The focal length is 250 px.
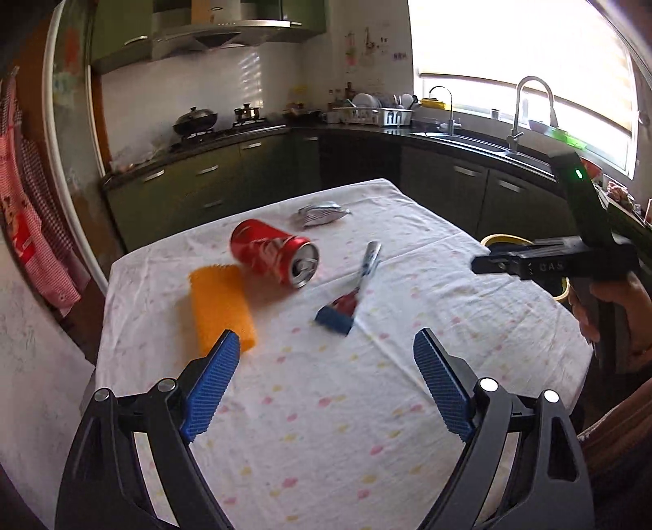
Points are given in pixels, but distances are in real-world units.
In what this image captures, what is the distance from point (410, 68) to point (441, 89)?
25.0cm

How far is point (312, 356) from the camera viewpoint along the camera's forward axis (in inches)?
8.97

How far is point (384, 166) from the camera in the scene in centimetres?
107.7

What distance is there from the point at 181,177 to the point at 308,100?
51.96 inches

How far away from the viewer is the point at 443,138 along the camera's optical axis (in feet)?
3.247

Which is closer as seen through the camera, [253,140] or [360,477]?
[360,477]

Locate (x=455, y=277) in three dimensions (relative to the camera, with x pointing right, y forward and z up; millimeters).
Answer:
(179, 306, -11)

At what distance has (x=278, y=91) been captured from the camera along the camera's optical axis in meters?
1.748

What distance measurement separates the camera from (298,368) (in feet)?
0.715

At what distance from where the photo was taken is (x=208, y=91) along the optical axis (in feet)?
4.617

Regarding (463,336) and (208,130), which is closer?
(463,336)

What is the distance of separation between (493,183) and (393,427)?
862 millimetres

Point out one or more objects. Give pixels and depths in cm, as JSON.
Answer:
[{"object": "orange ribbed sleeve", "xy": [222, 307], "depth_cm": 24.7}, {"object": "crumpled silver wrapper", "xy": [320, 215], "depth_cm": 43.1}, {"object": "table", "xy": [407, 407], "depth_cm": 17.8}, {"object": "flattened blue wrapper", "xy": [350, 294], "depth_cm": 26.3}]

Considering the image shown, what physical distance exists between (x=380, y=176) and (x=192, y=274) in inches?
40.89

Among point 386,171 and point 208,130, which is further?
point 208,130

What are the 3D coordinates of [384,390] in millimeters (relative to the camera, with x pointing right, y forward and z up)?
(52, 194, -105)

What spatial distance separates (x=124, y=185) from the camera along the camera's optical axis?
1.017 m

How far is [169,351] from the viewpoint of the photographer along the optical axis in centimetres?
22.9
